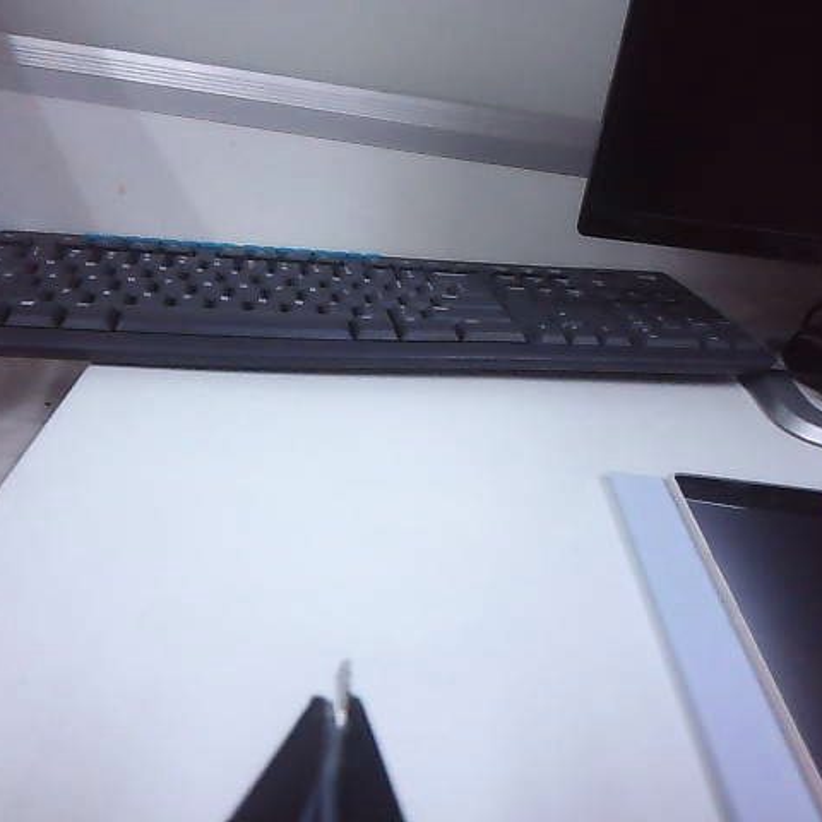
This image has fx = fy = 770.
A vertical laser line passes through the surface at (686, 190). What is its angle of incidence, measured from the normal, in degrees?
90°
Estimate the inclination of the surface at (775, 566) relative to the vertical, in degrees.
89°
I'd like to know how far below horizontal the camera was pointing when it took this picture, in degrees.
29°
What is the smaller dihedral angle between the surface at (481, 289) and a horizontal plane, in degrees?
0°
